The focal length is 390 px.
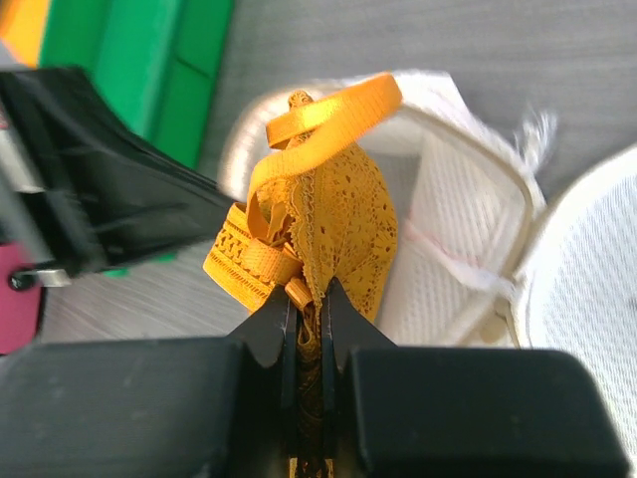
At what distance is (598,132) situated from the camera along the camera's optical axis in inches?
7.65

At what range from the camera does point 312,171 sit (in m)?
0.121

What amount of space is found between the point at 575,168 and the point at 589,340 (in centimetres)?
8.5

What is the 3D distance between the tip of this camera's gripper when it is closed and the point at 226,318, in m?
0.193

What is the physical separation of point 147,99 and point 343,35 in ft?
0.517

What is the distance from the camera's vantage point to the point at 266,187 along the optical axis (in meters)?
0.118

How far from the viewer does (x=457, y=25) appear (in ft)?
0.783

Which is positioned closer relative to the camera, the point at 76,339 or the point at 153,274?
the point at 153,274

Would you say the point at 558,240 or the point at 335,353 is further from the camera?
the point at 558,240

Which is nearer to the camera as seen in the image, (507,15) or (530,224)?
(530,224)

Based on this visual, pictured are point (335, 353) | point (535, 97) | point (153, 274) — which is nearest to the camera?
point (335, 353)

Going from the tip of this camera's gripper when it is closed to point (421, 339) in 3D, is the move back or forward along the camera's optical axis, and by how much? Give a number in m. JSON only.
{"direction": "forward", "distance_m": 0.061}

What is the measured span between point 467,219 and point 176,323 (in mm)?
273

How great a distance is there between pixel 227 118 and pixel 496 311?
26.7 cm

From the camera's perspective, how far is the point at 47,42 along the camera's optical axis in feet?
1.380

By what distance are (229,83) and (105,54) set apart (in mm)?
226

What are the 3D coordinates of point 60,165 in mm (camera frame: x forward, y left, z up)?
(175, 118, 33)

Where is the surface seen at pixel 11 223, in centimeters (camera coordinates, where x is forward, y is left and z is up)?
(17.4, 13.9, 0.7)

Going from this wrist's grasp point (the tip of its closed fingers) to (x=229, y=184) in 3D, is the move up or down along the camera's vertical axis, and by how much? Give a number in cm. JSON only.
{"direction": "up", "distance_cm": 4.7}

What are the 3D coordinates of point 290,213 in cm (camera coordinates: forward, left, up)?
(11.0, 0.8, 0.7)

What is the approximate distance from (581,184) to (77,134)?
0.748 feet

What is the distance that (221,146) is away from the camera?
34.3 centimetres

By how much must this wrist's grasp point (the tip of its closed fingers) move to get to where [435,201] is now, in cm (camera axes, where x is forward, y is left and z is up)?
(5.5, -6.3, 3.7)

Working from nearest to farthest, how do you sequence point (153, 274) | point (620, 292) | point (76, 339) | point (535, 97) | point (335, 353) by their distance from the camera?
point (335, 353), point (620, 292), point (535, 97), point (153, 274), point (76, 339)

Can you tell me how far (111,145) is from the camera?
7.27 inches

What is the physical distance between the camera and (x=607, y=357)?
177 millimetres

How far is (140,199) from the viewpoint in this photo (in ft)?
0.657
